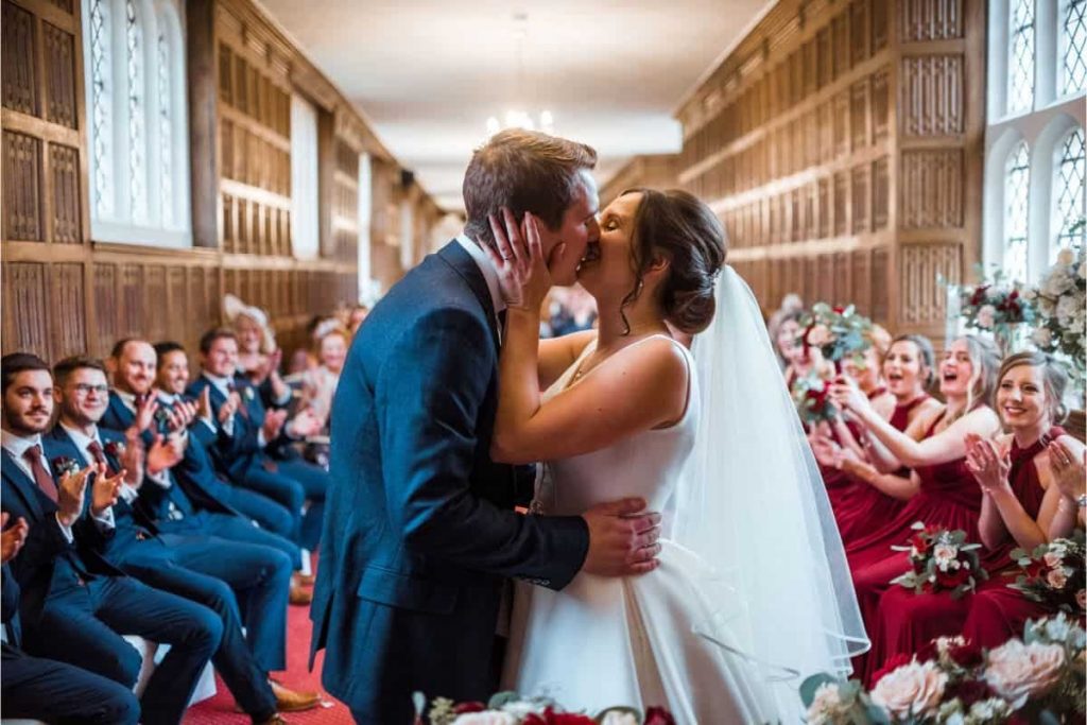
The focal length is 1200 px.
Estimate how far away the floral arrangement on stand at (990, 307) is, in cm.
428.9
